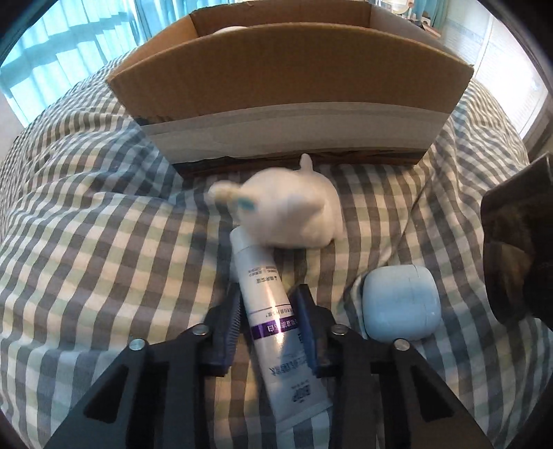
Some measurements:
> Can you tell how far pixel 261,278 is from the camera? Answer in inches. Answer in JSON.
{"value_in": 4.2}
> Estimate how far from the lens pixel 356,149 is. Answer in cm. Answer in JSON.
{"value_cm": 13.5}
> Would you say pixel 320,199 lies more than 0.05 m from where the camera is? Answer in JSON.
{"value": true}
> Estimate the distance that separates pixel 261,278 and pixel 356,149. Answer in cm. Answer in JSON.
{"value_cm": 11.1}
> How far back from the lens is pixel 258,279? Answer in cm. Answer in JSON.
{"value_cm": 10.6}
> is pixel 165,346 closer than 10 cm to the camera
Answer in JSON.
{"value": true}
